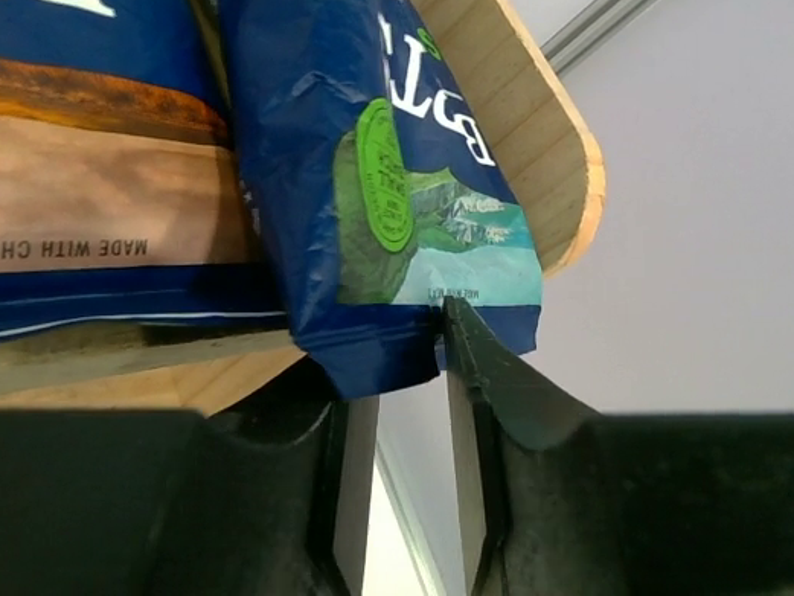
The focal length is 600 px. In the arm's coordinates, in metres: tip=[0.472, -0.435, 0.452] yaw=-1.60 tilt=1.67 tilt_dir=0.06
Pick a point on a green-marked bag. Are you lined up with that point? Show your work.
Green-marked bag: at (377, 169)
Going straight down, the gripper lands at: (416, 312)
Offset right in the picture: about -0.041 m
Offset up in the picture: about -0.011 m, after correcting for the viewing angle (in raw pixels, the point is above the landing spot)
Picture right, in the arm's axes = (cos(yaw), sin(yaw)) = (cos(-1.60), sin(-1.60)) = (-0.029, -1.000)
Picture up, in the arm's axes = (-sin(yaw), cos(yaw)) = (1.000, -0.029)
Move = offset right * picture right + offset up * picture up = -0.041 * (-0.029, -1.000) + (-0.011) * (1.000, -0.029) = (-0.010, 0.041) m
Goal = tip + move = (0.472, -0.435) + (-0.010, 0.041) = (0.462, -0.394) m
Length of the move = sqrt((-0.010)^2 + 0.041^2) = 0.042 m
Lined up (within 0.02 m)? 0.042 >= 0.02, so no
